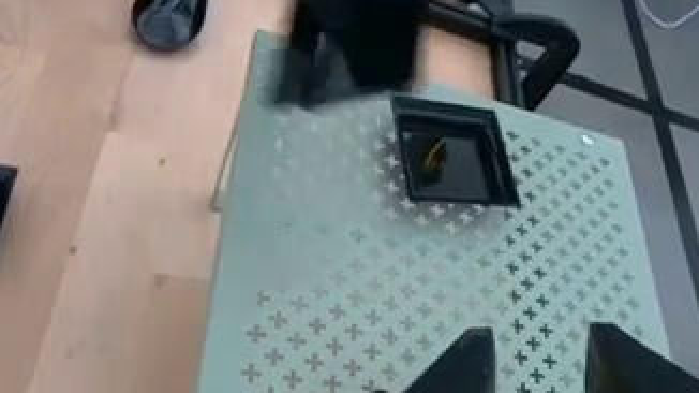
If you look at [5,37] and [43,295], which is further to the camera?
[5,37]

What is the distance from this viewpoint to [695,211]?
1.979 meters

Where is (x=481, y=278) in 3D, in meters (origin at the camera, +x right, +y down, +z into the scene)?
(0.064, 0.039, 0.328)

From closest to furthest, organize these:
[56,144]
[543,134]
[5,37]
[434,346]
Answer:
[434,346] → [543,134] → [56,144] → [5,37]

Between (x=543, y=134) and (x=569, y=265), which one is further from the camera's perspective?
(x=543, y=134)

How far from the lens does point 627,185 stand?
40.0 centimetres

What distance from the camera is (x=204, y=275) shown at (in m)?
0.454

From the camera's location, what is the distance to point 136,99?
20.29 inches

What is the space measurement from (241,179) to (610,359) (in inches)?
9.71

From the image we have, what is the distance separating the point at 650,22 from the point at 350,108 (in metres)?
2.503

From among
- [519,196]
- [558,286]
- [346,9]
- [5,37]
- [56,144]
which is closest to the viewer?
[346,9]

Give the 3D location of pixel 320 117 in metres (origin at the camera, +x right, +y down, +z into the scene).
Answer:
(-0.012, -0.039, 0.351)

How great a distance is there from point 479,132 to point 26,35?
13.05 inches

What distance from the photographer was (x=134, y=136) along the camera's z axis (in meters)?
0.498

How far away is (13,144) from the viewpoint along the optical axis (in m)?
0.466

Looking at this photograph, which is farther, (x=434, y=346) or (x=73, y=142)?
(x=73, y=142)

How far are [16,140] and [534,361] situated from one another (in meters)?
0.346

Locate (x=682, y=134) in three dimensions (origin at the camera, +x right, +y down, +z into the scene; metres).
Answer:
(1.110, -0.211, 2.183)

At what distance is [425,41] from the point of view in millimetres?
650

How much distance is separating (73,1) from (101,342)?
0.872 feet

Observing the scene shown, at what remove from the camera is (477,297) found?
32.2 centimetres

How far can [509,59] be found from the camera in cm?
65.5
